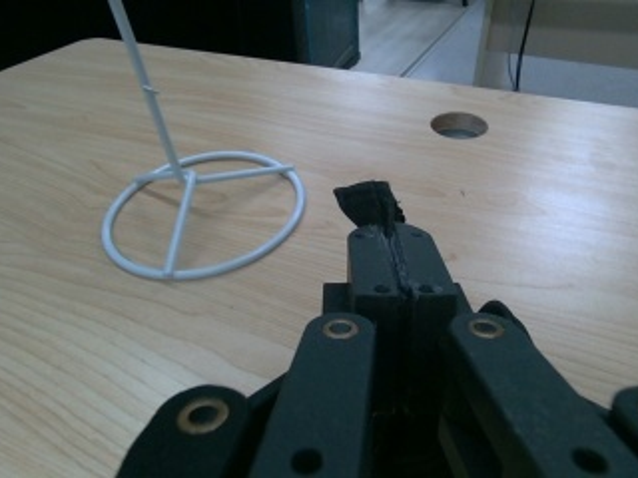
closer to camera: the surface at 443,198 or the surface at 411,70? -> the surface at 443,198
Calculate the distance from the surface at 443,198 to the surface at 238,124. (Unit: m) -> 0.207 m
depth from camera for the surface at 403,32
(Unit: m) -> 2.543 m
